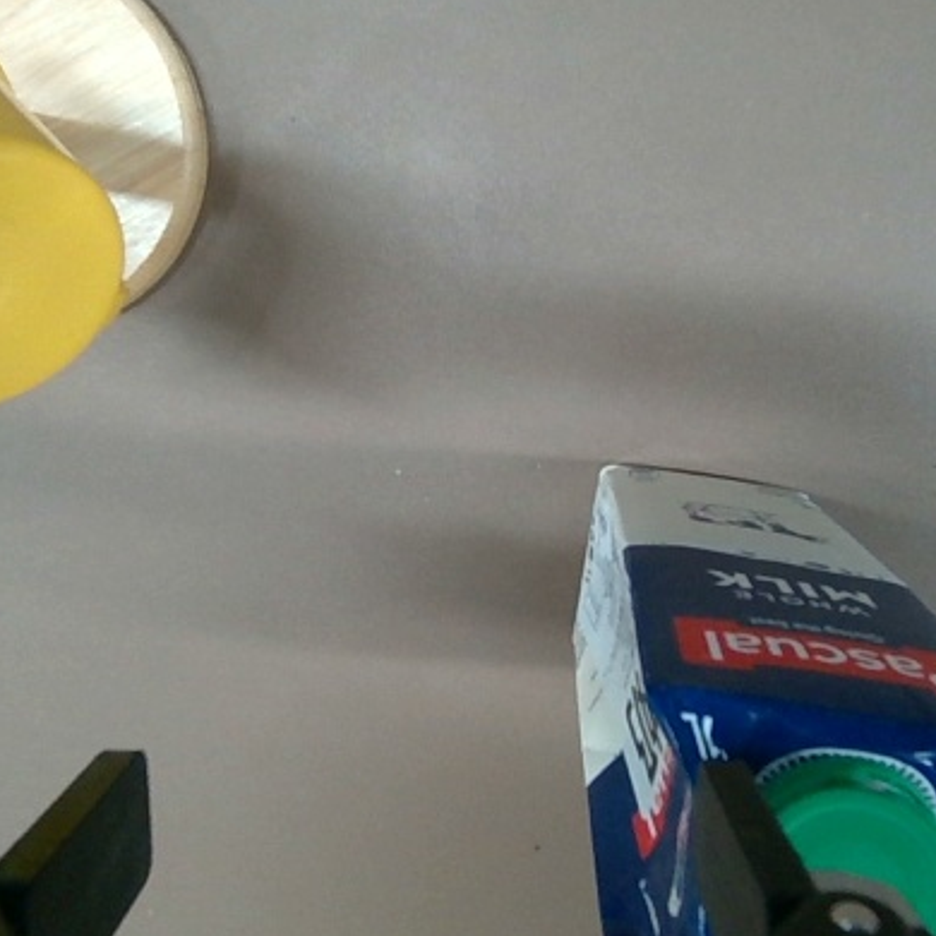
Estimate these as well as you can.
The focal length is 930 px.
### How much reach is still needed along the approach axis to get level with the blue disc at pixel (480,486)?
not in frame

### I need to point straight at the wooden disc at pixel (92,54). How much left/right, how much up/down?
12.6cm to the left, then 18.9cm up

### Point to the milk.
(800,639)

